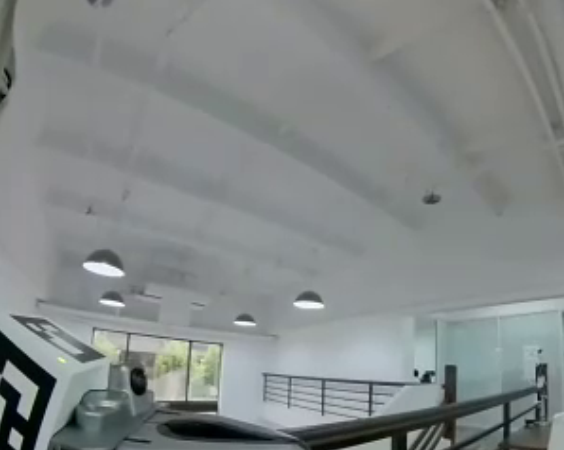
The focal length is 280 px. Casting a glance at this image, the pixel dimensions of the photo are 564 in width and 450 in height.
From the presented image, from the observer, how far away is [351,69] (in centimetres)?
264.0

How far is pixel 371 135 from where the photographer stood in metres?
3.272

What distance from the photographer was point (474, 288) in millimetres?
3542

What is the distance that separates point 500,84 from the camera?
2183 millimetres

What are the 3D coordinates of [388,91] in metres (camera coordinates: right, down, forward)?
(0.933, -1.350, 2.723)

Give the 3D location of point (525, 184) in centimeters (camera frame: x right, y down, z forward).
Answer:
(312.9, -80.5, 306.5)

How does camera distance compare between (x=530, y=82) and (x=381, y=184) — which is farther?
(x=381, y=184)

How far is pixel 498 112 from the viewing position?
2433mm

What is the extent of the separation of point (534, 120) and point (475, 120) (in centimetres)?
62.6

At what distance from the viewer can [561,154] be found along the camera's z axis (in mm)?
2291

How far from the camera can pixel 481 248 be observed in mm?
3675

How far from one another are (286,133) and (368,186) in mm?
1353

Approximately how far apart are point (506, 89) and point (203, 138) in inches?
132.06

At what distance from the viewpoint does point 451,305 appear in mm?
3751

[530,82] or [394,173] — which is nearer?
[530,82]

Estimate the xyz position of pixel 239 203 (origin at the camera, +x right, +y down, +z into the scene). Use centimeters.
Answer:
(-65.9, -34.2, 482.3)

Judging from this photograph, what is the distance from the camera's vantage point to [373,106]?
293.2 centimetres

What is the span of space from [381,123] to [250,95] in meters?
1.380

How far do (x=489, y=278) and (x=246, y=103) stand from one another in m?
3.876

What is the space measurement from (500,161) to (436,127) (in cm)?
98.4
